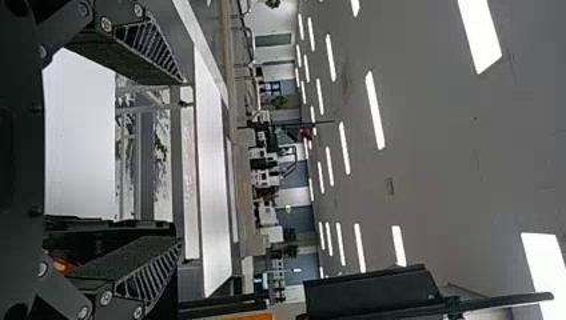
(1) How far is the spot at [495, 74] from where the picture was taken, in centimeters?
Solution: 205
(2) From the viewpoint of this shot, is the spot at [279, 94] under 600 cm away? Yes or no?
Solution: No
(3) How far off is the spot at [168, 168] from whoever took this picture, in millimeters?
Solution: 2821
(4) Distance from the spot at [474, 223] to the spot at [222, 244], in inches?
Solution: 84
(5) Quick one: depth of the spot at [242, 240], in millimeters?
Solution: 6516
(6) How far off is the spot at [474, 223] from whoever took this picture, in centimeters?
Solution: 244
